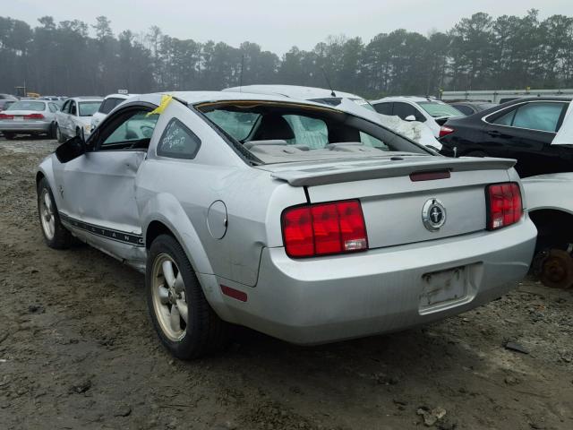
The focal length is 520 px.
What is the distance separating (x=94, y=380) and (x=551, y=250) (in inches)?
143

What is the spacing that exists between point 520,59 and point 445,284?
7735cm

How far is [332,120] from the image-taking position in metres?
4.01

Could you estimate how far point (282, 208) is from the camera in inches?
85.7

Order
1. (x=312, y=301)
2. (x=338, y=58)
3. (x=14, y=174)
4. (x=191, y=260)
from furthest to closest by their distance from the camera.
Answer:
(x=338, y=58)
(x=14, y=174)
(x=191, y=260)
(x=312, y=301)

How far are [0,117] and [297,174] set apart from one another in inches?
770

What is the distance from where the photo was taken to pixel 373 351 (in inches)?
122

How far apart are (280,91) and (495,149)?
13.6ft

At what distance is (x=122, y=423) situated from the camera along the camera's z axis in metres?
2.36

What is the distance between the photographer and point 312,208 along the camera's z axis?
2.20m

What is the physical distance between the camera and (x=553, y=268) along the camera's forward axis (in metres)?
4.32

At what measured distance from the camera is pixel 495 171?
2.76 metres

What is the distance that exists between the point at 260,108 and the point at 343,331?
209 cm

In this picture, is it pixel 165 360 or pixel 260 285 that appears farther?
pixel 165 360

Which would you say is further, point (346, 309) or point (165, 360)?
point (165, 360)

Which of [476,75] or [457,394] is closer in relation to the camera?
[457,394]

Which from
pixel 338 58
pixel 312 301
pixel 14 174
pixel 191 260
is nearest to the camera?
pixel 312 301

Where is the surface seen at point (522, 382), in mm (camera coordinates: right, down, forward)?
(1257, 894, 2783)

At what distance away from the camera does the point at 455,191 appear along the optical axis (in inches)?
101

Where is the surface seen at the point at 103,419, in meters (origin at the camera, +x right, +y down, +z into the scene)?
(-0.84, 0.94, 2.39)

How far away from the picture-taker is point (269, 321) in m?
2.25

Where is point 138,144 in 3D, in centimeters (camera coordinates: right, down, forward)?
(-108, -51, 382)

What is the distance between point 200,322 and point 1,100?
31764 millimetres
